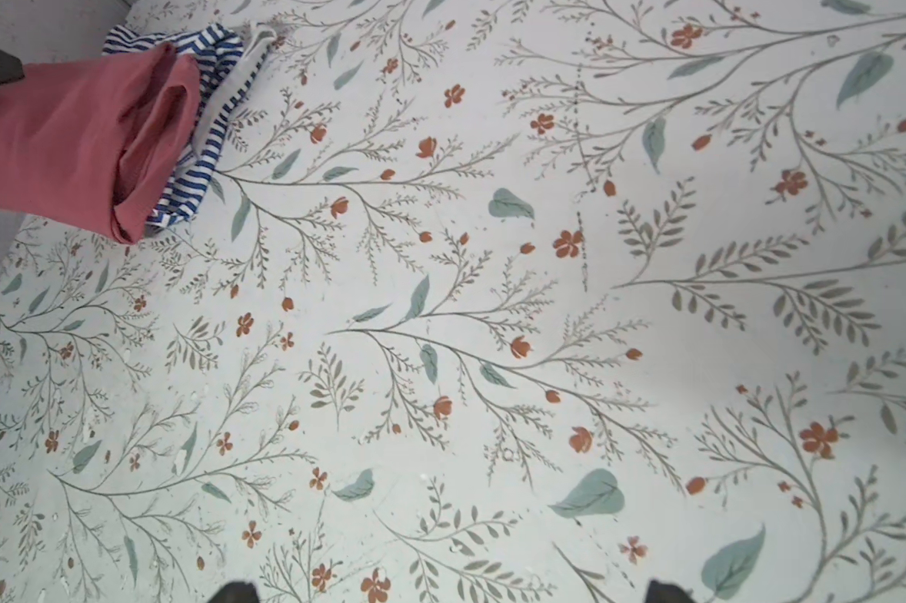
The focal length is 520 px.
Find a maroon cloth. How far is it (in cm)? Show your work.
Pixel: (75, 138)
Endpoints: (51, 218), (94, 58)
Apparent size = √((94 − 51)² + (218 − 58)²) = 166 px
Real size ≈ 13.2 cm
Distance from the camera = focal length × real size ÷ apparent size = 520 × 13.2 ÷ 166 = 41.3 cm
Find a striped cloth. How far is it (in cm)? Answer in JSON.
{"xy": [214, 46], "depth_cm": 45.0}
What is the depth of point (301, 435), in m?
0.33
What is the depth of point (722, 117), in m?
0.28
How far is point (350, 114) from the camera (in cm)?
40.3
